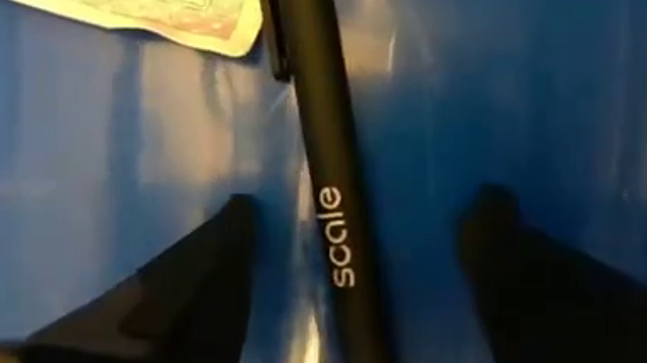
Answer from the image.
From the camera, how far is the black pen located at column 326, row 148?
10.4 cm
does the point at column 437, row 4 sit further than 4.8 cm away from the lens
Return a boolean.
true
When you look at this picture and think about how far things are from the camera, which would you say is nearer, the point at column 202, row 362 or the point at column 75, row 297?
the point at column 202, row 362
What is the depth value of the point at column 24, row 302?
11.6 cm
